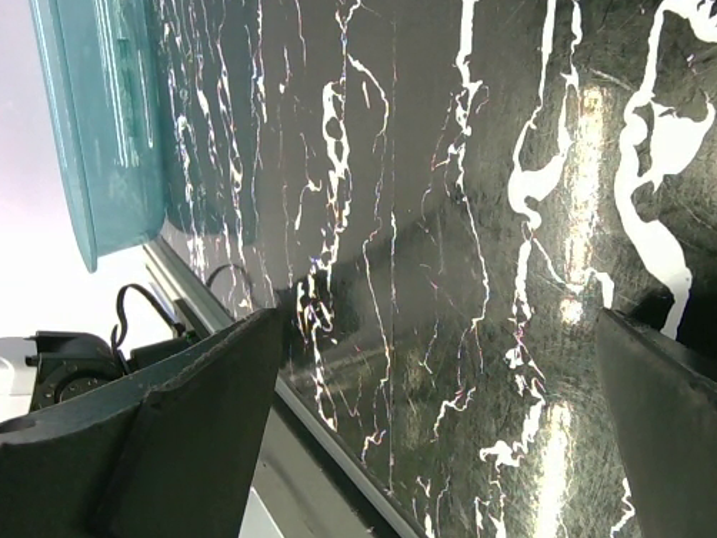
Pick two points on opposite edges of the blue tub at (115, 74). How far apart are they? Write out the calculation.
True span ≈ 10.0 cm
Edge pixels: (46, 87), (153, 67)
Apparent span = √((153 - 46)² + (87 - 67)²) = 109 px
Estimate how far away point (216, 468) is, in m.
0.107
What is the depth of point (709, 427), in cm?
8.7
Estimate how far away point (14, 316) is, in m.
0.724
